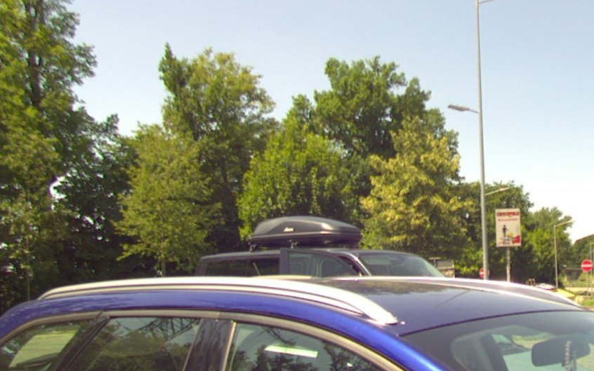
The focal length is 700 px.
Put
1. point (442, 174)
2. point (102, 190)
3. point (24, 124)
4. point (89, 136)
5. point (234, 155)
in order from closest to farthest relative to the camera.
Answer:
point (442, 174)
point (24, 124)
point (102, 190)
point (89, 136)
point (234, 155)

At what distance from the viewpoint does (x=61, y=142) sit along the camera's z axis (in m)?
38.0

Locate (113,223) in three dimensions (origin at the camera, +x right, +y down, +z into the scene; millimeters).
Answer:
(-9711, 2075, 38858)

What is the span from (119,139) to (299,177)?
19.4 m

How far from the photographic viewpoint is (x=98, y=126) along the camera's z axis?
46.1 meters

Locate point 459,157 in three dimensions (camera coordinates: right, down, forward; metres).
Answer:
(5.72, -0.98, 24.19)

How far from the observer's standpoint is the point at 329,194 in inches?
1386

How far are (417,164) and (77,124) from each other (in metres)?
21.7

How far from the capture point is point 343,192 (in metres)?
35.9

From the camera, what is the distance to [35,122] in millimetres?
33730

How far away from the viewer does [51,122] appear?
3799 centimetres

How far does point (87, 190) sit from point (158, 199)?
7096 millimetres

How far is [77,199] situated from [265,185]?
35.0 feet

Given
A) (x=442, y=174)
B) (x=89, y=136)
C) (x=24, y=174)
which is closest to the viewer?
(x=442, y=174)

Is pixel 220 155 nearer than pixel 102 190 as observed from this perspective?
No

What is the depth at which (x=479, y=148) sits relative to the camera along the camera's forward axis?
26856 mm

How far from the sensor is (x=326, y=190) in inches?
1384

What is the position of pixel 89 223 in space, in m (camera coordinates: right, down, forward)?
(-12.27, 2.34, 43.72)

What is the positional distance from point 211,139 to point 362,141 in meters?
26.8

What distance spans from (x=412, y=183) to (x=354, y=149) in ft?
165

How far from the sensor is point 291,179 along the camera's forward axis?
35188 mm

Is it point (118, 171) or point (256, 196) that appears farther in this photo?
point (118, 171)

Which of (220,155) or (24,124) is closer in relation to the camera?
(24,124)
